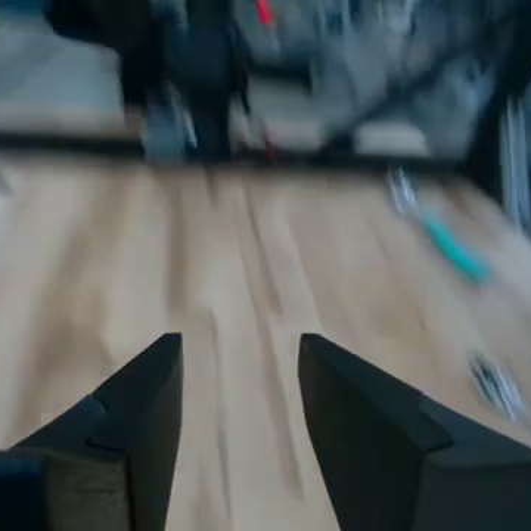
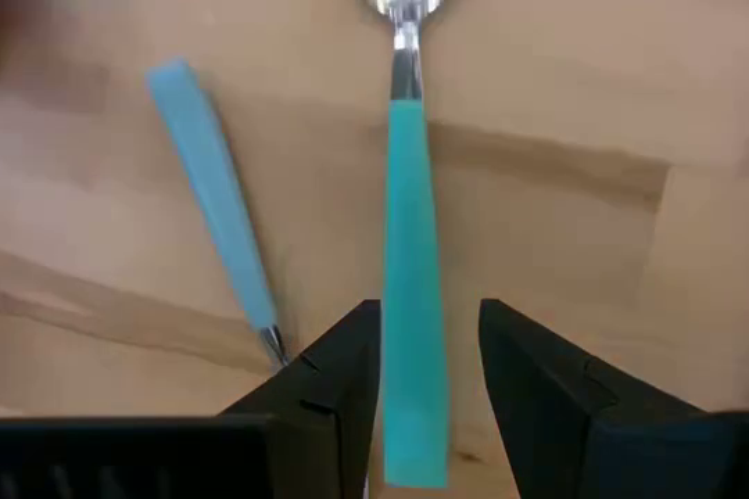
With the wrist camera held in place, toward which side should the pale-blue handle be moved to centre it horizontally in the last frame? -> right
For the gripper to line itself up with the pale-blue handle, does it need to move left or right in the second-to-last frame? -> right
